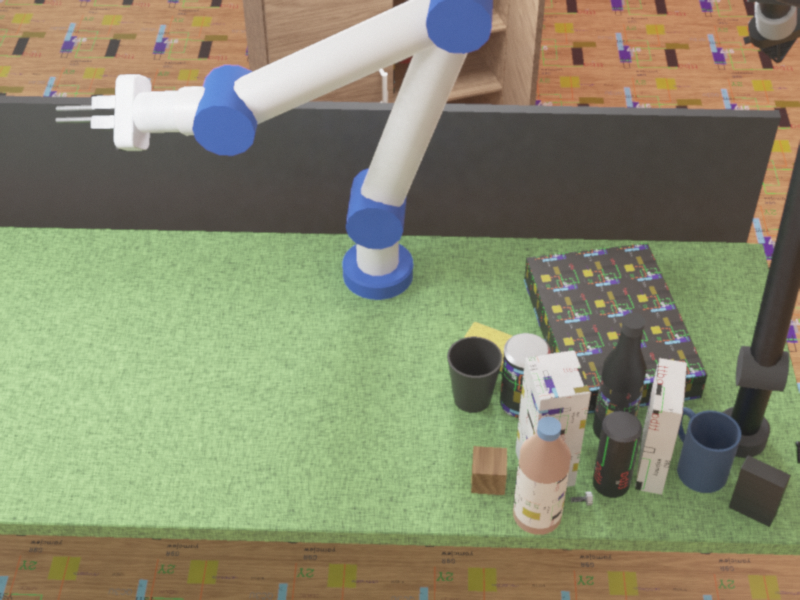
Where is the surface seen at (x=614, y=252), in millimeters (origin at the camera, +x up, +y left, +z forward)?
(77, -346, 2030)

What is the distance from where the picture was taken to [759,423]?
1.781 metres

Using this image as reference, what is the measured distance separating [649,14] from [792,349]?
143.3cm

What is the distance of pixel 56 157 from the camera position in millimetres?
2179

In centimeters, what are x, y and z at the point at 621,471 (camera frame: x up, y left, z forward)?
(-23.3, -30.1, 171.3)

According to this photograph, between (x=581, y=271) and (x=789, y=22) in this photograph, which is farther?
(x=581, y=271)

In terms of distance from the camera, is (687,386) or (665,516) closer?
(665,516)

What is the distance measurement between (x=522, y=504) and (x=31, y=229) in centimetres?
99.9

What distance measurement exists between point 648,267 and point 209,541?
3.742ft

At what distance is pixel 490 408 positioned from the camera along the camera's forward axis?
6.150 ft

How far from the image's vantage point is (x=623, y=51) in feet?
12.605

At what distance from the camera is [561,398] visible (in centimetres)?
162.8

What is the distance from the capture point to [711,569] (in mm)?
2566

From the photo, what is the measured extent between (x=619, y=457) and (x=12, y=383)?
0.913 metres

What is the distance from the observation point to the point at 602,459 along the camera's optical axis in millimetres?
1713

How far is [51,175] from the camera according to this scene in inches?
86.95

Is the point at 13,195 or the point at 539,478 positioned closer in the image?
the point at 539,478
